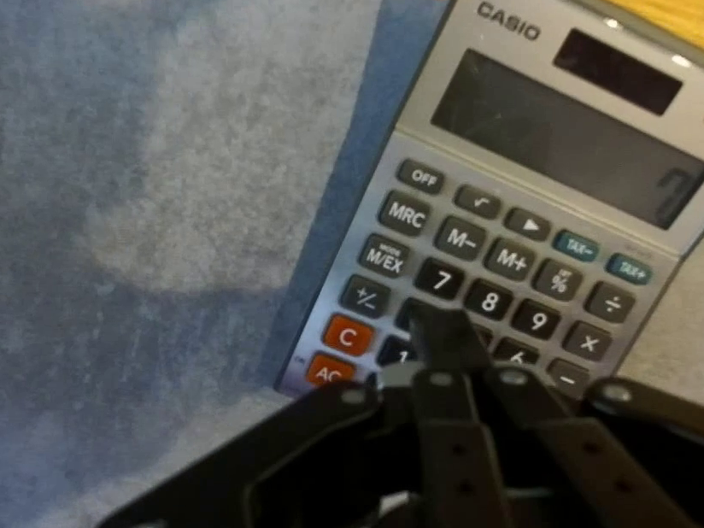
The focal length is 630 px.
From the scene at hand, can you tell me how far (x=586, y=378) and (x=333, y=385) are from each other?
0.121 metres

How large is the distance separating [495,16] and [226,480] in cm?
14.1

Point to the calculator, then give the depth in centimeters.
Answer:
(595, 203), 19.6 centimeters

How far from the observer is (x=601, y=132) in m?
0.188

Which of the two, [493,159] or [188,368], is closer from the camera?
[493,159]

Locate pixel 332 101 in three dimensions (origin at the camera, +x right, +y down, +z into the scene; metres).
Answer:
(-0.006, -0.051, 0.197)

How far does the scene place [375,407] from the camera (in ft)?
0.385

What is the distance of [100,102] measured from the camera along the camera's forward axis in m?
0.190

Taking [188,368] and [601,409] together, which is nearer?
[601,409]

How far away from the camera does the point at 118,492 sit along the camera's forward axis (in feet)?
0.719

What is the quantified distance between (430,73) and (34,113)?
119 millimetres

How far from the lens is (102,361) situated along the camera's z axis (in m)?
0.208

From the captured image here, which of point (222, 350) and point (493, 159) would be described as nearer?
point (493, 159)

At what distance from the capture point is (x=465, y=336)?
0.150m

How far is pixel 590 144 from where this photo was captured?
0.623 feet

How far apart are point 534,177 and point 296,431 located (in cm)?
12.0

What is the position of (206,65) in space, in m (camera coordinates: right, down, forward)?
(-0.044, -0.060, 0.191)

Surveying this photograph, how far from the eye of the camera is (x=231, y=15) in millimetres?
189
